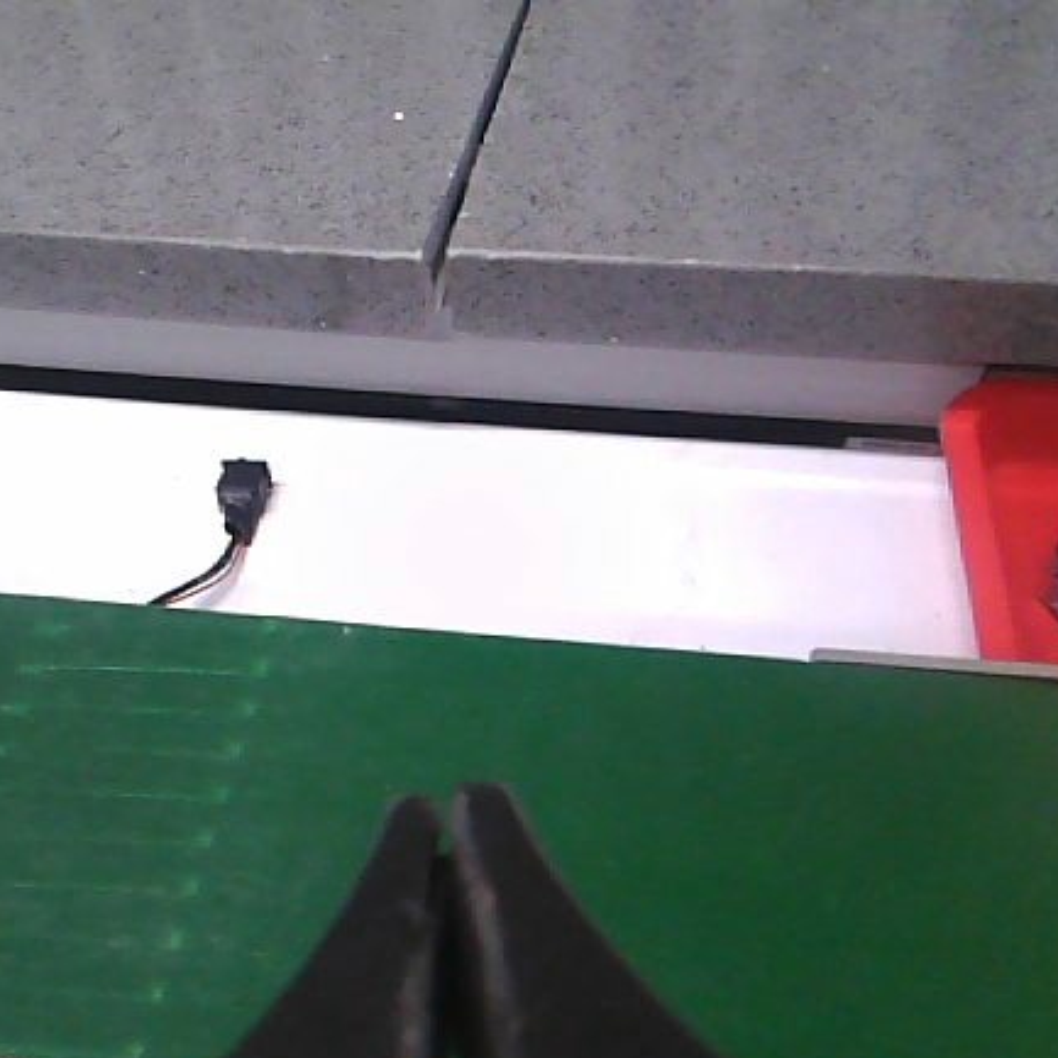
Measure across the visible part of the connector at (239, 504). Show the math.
True size ≈ 3.3 cm
Endpoints: (232, 533), (252, 460)
Size in the image = √((252 - 232)² + (533 - 460)²) = 76 px
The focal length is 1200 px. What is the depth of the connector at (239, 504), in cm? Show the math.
Distance from the camera = focal length · true size / size in the image = 1200 · 3.3 / 76 = 52.1 cm
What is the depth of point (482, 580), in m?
0.484
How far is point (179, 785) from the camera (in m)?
0.346
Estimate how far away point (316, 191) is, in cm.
51.0
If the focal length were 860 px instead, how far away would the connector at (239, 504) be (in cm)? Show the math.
Distance from the camera = focal length · true size / size in the image = 860 · 3.3 / 76 = 37.3 cm
